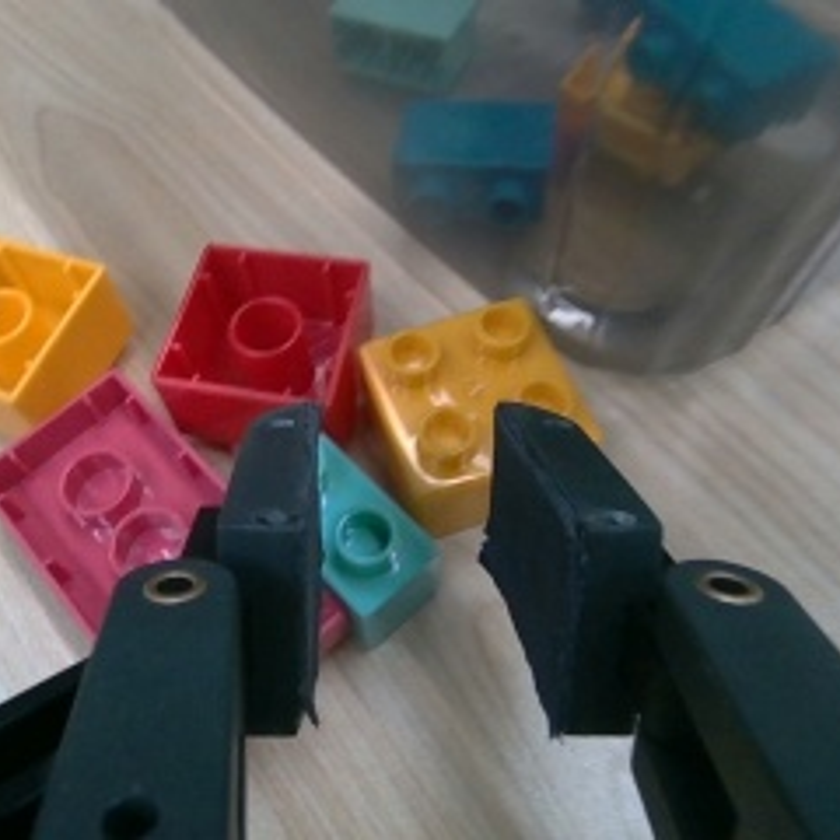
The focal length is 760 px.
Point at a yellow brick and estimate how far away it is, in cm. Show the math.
Position in the image: (463, 421)
Endpoints: (386, 455), (553, 353)
Apparent span = √((553 − 386)² + (455 − 353)²) = 196 px
Physical span ≈ 3.3 cm
Depth = focal length × physical span / apparent span = 760 × 3.3 / 196 = 12.8 cm
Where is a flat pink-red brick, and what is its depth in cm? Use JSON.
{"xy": [96, 502], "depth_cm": 13.2}
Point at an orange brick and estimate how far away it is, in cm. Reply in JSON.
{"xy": [5, 334], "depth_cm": 14.4}
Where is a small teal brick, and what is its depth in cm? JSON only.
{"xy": [369, 540], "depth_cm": 11.4}
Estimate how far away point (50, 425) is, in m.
0.134
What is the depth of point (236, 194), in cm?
18.1
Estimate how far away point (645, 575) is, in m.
0.071
